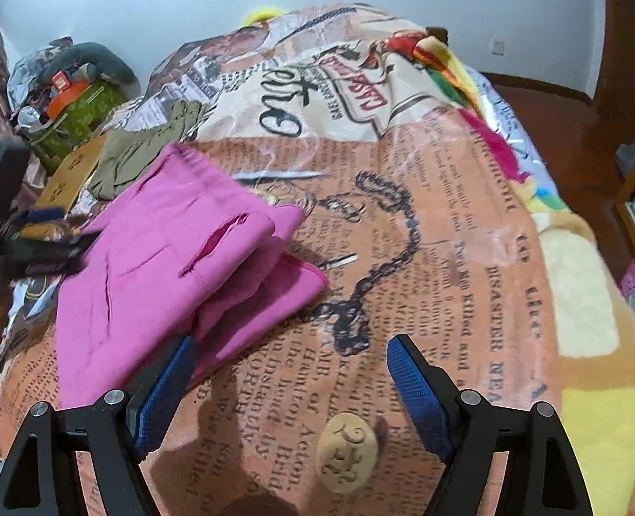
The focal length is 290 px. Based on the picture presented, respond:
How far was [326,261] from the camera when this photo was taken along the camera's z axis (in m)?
0.19

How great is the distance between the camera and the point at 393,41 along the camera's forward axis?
34.9cm

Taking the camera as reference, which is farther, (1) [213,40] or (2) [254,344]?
(1) [213,40]

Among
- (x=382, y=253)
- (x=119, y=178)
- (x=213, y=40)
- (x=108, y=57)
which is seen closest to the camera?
(x=382, y=253)

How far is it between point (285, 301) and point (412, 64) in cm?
38.3

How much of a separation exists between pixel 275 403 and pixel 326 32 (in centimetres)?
66.2

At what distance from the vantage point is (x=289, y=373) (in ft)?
0.45

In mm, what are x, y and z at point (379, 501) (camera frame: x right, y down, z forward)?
(33, 114, 98)

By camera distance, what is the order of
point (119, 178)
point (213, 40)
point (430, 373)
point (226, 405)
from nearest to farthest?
point (430, 373) < point (226, 405) < point (119, 178) < point (213, 40)

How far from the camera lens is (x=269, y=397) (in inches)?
4.88

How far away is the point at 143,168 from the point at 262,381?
0.43m

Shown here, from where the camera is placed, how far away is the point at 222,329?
13.5 cm

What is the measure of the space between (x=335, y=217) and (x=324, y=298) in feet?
0.26

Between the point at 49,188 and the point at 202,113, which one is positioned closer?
the point at 202,113

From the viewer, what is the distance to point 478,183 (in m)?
0.23

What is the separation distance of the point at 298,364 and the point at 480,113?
37.4 centimetres

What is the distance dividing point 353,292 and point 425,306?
5.4 cm

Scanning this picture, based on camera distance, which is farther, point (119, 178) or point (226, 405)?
point (119, 178)

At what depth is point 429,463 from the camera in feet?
0.36

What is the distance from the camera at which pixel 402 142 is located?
0.935 ft

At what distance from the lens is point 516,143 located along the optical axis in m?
0.28

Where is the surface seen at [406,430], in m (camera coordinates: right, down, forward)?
(0.049, 0.090, 0.127)

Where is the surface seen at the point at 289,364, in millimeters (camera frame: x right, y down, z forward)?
(-14, 54, 140)
